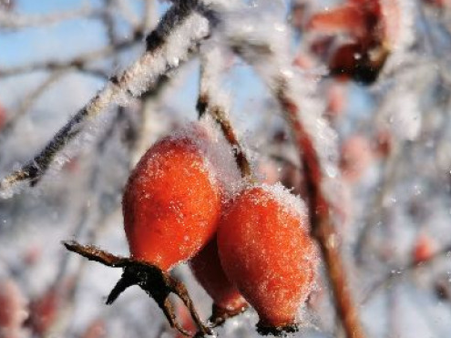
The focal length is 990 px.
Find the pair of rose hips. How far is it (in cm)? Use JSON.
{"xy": [220, 229], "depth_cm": 14.3}
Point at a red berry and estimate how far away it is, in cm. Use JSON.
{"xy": [269, 251], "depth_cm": 13.6}
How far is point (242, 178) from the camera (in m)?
0.150
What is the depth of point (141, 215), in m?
0.140
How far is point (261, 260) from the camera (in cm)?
13.5
